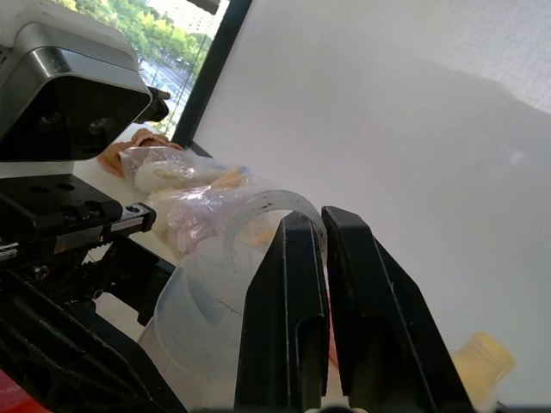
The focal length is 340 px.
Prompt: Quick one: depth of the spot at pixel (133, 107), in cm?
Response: 12.2 cm

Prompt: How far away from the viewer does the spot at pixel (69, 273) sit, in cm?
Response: 13.2 cm

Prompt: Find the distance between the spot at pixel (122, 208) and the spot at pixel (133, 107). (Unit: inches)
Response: 2.0 in

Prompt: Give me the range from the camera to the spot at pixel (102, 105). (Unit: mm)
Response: 112 mm

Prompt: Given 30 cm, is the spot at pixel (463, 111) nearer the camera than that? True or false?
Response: false

